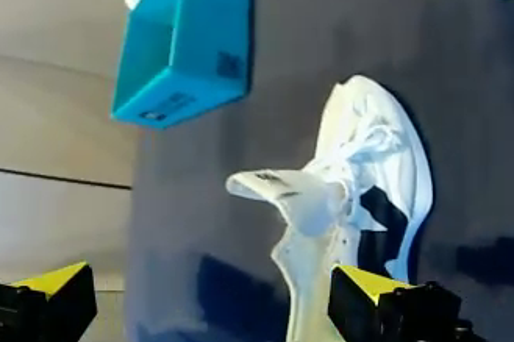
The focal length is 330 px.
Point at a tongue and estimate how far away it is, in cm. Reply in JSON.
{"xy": [308, 202], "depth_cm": 21.1}
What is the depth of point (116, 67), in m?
1.939
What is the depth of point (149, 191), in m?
0.874
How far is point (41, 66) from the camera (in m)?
1.700
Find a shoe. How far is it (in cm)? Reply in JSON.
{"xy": [364, 188], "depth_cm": 24.7}
